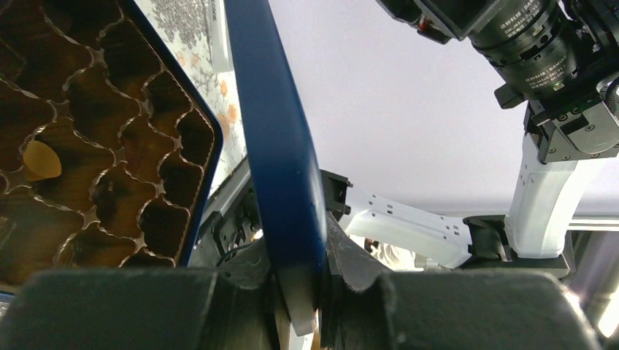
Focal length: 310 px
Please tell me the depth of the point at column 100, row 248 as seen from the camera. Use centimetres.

20.6 cm.

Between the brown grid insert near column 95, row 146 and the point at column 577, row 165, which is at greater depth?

The point at column 577, row 165.

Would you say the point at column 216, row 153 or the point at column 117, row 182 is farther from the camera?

The point at column 216, row 153.

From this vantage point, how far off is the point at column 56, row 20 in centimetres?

18.4 cm.

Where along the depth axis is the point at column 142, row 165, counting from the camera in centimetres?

24.1 cm.

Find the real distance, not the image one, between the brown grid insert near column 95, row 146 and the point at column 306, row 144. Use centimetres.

18.5 cm.

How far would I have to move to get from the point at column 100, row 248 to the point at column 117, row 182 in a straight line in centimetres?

4.6 cm.

